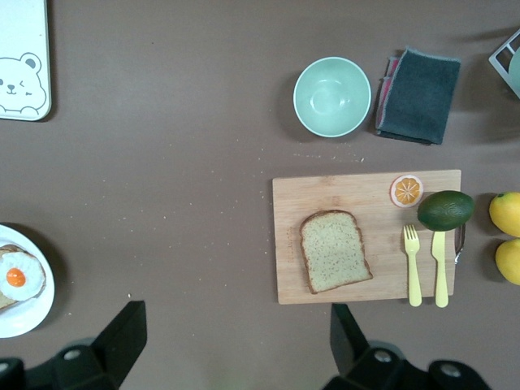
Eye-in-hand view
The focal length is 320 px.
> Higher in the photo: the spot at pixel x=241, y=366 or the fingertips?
The fingertips
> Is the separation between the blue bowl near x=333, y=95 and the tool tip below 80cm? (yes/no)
Yes
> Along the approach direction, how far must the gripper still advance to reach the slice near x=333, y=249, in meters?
~0.38m
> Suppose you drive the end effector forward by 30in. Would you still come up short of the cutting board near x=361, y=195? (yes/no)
No
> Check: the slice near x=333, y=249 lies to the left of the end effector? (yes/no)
No
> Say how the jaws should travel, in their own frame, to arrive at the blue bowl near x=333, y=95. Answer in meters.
Right by 0.13m / up by 0.18m / forward by 0.38m
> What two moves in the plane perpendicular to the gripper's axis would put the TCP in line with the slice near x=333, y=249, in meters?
Right by 0.14m / down by 0.08m
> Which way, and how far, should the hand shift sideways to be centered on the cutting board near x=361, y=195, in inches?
Right by 7in
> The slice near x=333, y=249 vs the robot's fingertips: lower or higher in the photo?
Higher
